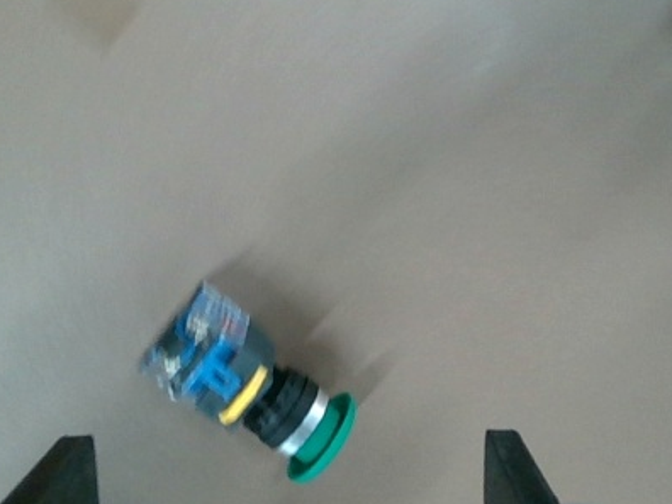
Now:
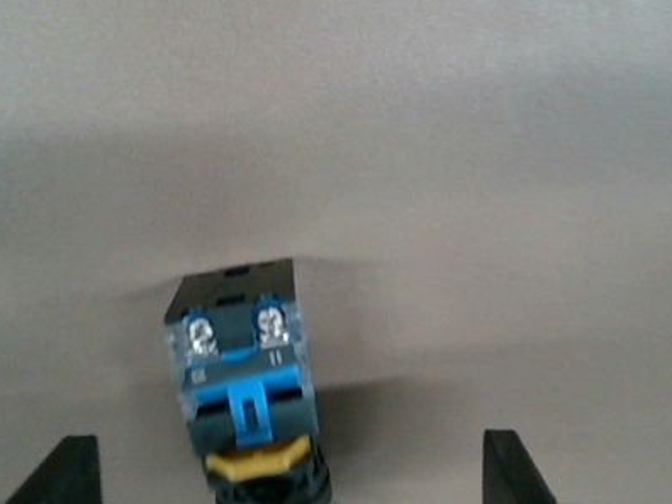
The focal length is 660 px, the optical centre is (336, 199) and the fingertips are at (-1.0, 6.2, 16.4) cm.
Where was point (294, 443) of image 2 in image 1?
[254, 377]
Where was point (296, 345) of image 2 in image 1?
[215, 326]
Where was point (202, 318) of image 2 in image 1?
[159, 352]
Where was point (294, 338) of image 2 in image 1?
[212, 323]
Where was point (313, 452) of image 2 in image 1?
[268, 374]
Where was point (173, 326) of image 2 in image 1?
[147, 368]
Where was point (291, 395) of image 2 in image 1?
[234, 352]
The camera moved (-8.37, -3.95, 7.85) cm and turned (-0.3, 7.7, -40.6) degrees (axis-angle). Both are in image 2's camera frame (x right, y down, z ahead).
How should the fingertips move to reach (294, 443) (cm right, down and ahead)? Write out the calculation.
Same point in image 1: (254, 377)
Lens distortion: small
With the camera's turn undone = (254, 377) rotated by (0.3, -7.7, 40.6) degrees = (69, 250)
Parallax in x = 69 - 294 = -225 px
Pixels from centre = 69 - 336 = -267 px
Depth = (focal length * move right - pixels from centre * move ahead) / parallax = (660 * (-8.37) - (-267) * 7.85) / (-225) = (-5524.2 - (-2095.95)) / (-225) = -3428.25 / (-225) = 15.2 cm
Right of the camera = (x - centre x) * depth / focal length = (294 - 336) * 15.2 / 660 = -1.0 cm
Down from the camera = (y - centre y) * depth / focal length = (443 - 199) * 15.2 / 660 = 5.6 cm
Offset = (right, down, depth) - fingertips = (-1.0, 5.6, 15.2) - (-1.0, 6.2, 16.4) = (0.0, -0.6, -1.2) cm
Is that point where the fingertips would close? yes
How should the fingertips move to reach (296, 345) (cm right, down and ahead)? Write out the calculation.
Same point in image 1: (215, 326)
Lens distortion: small
With the camera's turn undone = (215, 326) rotated by (0.3, -7.7, 40.6) degrees = (72, 183)
Parallax in x = 72 - 296 = -224 px
Pixels from centre = 72 - 336 = -264 px
Depth = (focal length * move right - pixels from centre * move ahead) / parallax = (660 * (-8.37) - (-264) * 7.85) / (-224) = (-5524.2 - (-2072.4)) / (-224) = -3451.8 / (-224) = 15.4 cm
Right of the camera = (x - centre x) * depth / focal length = (296 - 336) * 15.4 / 660 = -0.9 cm
Down from the camera = (y - centre y) * depth / focal length = (345 - 199) * 15.4 / 660 = 3.4 cm
Offset = (right, down, depth) - fingertips = (-0.9, 3.4, 15.4) - (-1.0, 6.2, 16.4) = (0.1, -2.8, -1.0) cm
Is that point where the fingertips would close? no
